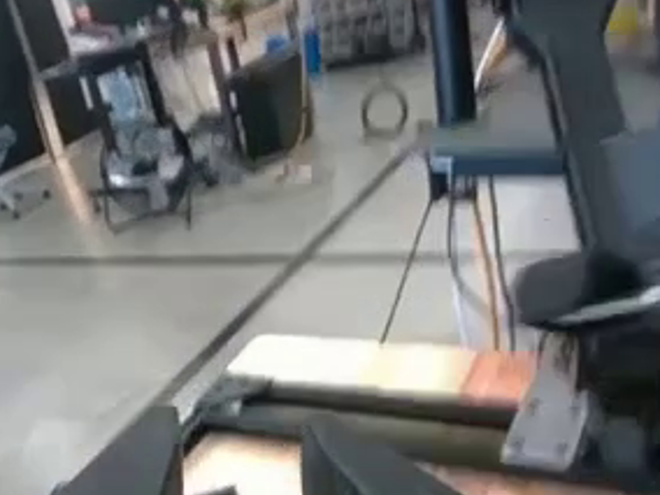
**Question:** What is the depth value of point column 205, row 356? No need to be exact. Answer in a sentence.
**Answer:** It's roughly 9 ft from the lens.

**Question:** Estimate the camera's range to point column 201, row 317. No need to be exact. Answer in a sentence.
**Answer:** It's roughly 10 ft from the lens.

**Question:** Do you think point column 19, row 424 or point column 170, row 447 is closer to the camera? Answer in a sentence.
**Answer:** Point column 170, row 447 is the nearer one.

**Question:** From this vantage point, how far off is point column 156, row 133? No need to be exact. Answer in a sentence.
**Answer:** It's roughly 14 ft from the lens.

